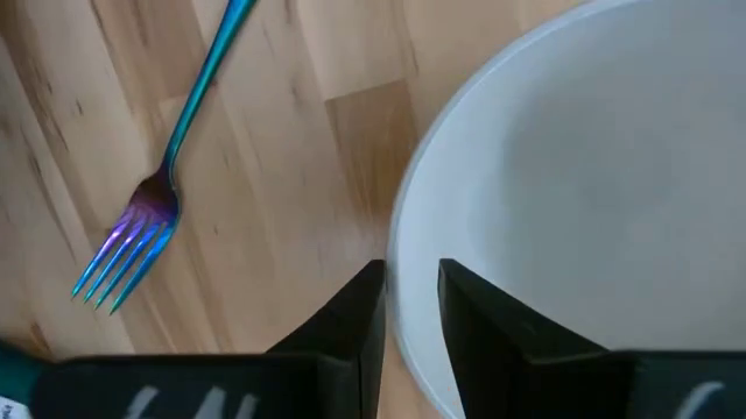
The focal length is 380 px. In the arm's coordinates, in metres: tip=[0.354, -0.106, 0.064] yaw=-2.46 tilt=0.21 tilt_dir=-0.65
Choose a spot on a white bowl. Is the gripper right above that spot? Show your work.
White bowl: at (574, 186)
Where the gripper would land: (410, 226)
Gap right in the image ≈ 0.068 m
Gap up in the image ≈ 0.021 m
Image right, in the arm's axes = (cos(yaw), sin(yaw)) = (cos(-2.46), sin(-2.46)) = (-0.777, -0.630)
Image up, in the arm's axes = (-sin(yaw), cos(yaw)) = (0.630, -0.777)
Move = gap right × image right + gap up × image up = 0.068 × (-0.777, -0.630) + 0.021 × (0.630, -0.777) = (-0.040, -0.059) m
Goal = tip + move = (0.354, -0.106) + (-0.040, -0.059) = (0.314, -0.165) m
Distance to move = √((-0.040)² + (-0.059)²) = 0.071 m
Lined up (within 0.02 m)? 0.071 ≥ 0.02, so no
